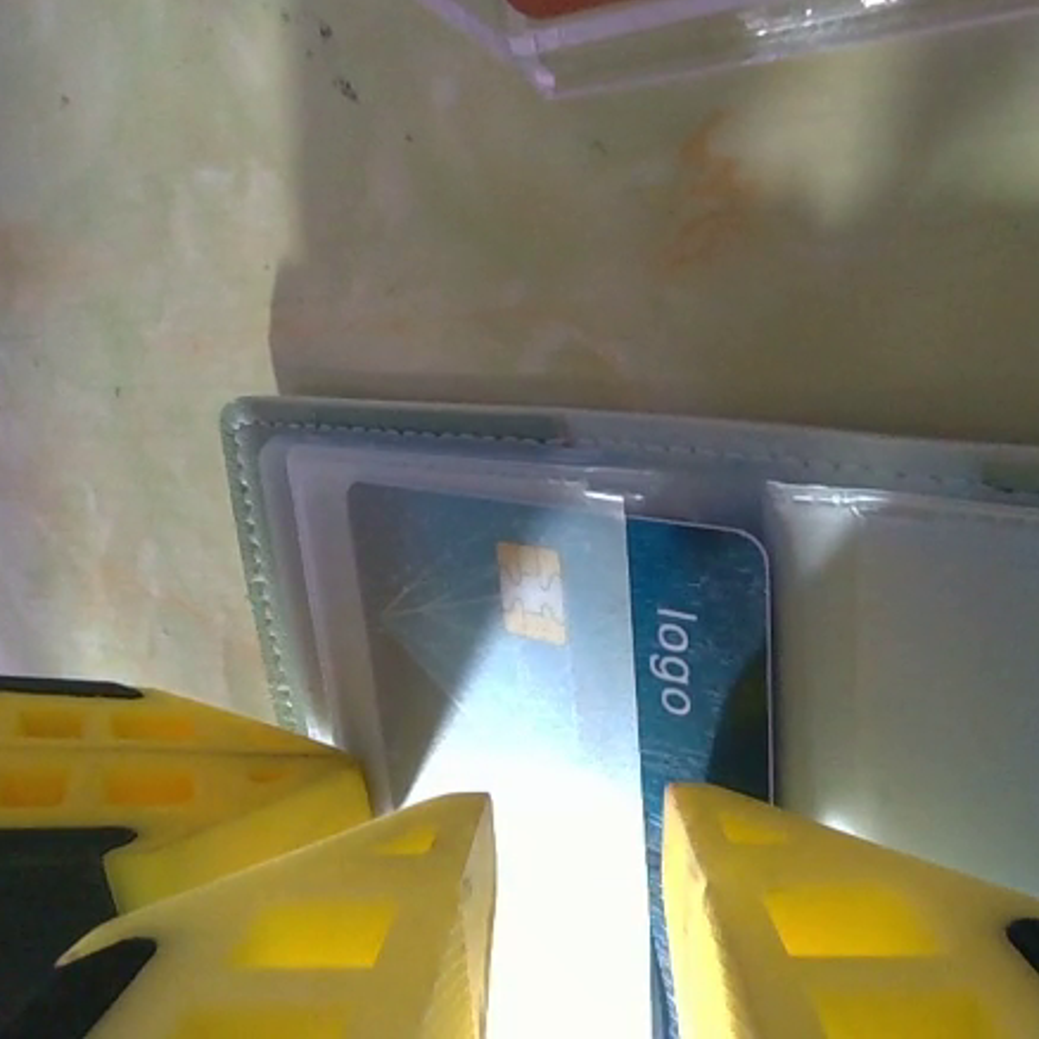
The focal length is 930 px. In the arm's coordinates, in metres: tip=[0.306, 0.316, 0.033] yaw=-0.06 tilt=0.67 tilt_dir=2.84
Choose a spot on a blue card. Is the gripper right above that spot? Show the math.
Blue card: at (710, 636)
Where the gripper would land: (632, 786)
Error right in the image ~ 0.009 m
Error up in the image ~ 0.021 m
Image right, in the arm's axes = (cos(yaw), sin(yaw)) = (cos(-0.06), sin(-0.06)) = (0.998, -0.060)
Image up, in the arm's axes = (-sin(yaw), cos(yaw)) = (0.060, 0.998)
Move = error right * image right + error up * image up = 0.009 * (0.998, -0.060) + 0.021 * (0.060, 0.998) = (0.010, 0.020) m
Target = tip + move = (0.306, 0.316) + (0.010, 0.020) = (0.316, 0.336) m
Length of the move = sqrt(0.010**2 + 0.020**2) = 0.022 m
Lined up (within 0.02 m)? 0.022 >= 0.02, so no
